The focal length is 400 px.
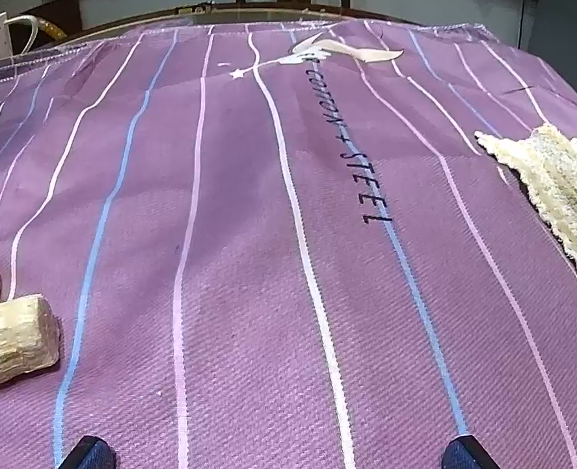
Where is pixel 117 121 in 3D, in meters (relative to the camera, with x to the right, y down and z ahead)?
(-0.114, -0.082, 0.249)

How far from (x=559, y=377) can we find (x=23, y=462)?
193 millimetres

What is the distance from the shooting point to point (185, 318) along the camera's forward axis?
0.133 m

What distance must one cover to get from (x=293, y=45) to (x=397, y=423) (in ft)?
1.265

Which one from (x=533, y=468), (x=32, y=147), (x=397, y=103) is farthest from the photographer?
(x=397, y=103)

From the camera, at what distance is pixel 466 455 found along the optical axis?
8.6cm

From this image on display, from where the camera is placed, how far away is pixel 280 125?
21.5cm

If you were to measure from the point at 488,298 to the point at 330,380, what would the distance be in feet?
0.251

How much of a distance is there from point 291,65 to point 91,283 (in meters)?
0.225

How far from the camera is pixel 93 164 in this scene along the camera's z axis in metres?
0.215

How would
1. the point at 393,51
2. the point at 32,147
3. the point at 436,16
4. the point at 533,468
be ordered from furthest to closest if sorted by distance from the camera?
the point at 436,16 → the point at 393,51 → the point at 32,147 → the point at 533,468

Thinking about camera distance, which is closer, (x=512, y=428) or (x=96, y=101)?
(x=512, y=428)

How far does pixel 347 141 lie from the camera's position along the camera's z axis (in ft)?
0.707

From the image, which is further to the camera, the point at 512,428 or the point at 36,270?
the point at 36,270

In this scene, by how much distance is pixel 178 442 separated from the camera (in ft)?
0.334

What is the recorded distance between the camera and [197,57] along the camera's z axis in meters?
0.359

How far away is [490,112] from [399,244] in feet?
0.671

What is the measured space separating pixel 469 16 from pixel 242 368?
1.714m

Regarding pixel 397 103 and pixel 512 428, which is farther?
pixel 397 103

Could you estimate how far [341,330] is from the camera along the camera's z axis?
5.18 inches

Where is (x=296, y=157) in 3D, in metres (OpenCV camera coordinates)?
(0.004, -0.037, 0.192)

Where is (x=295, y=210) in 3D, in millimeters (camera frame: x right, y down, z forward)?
(3, -10, 167)

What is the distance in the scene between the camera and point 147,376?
11.7 centimetres
